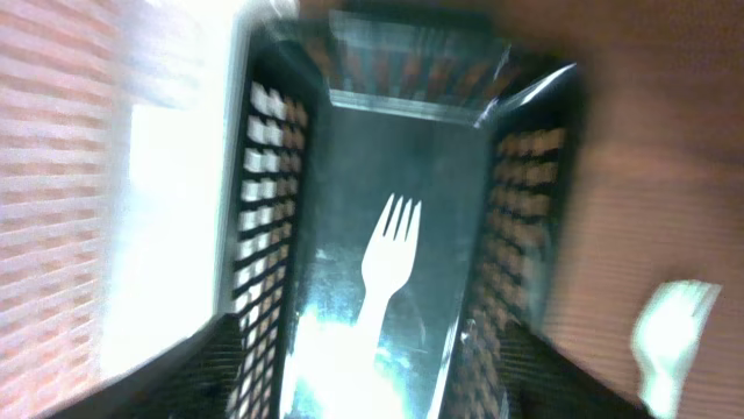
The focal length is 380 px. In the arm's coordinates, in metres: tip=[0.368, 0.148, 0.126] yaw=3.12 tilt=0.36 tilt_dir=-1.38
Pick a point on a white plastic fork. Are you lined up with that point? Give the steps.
White plastic fork: pixel (391, 248)
Going straight down, the gripper lands at: (387, 250)
Offset right in the picture ~ 0.002 m
Offset up in the picture ~ 0.001 m
Picture right, in the arm's axes = (cos(yaw), sin(yaw)) = (cos(3.12), sin(3.12)) = (-1.000, 0.022)
Picture up, in the arm's axes = (-sin(yaw), cos(yaw)) = (-0.022, -1.000)
Move = offset right * picture right + offset up * picture up = 0.002 * (-1.000, 0.022) + 0.001 * (-0.022, -1.000) = (-0.002, -0.001) m
Target = tip + move = (0.368, 0.148) + (-0.002, -0.001) = (0.366, 0.147) m
Distance to move = sqrt((-0.002)**2 + (-0.001)**2) = 0.002 m
Lined up (within 0.02 m)? 0.002 < 0.02, so yes
